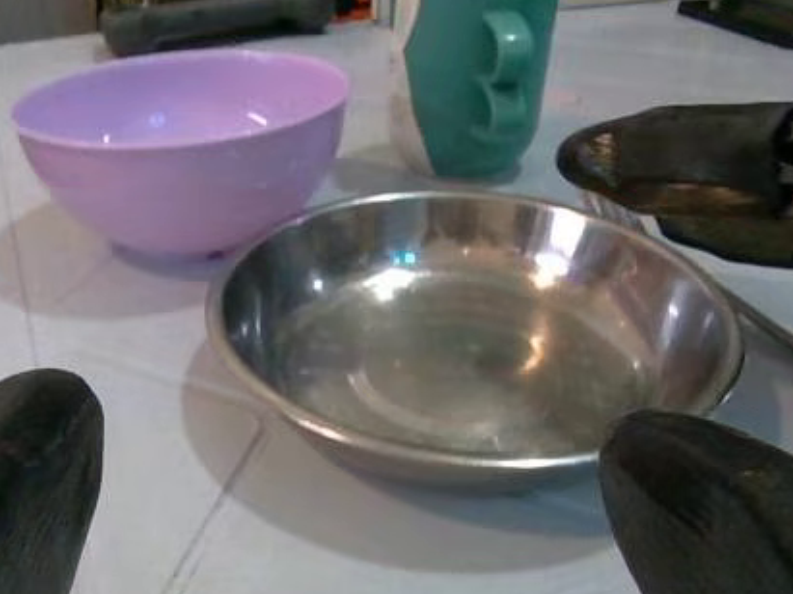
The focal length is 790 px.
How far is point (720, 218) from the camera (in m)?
0.244
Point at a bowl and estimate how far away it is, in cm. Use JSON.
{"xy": [454, 340], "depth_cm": 27.4}
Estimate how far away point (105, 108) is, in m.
0.370
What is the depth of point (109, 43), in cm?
62.9
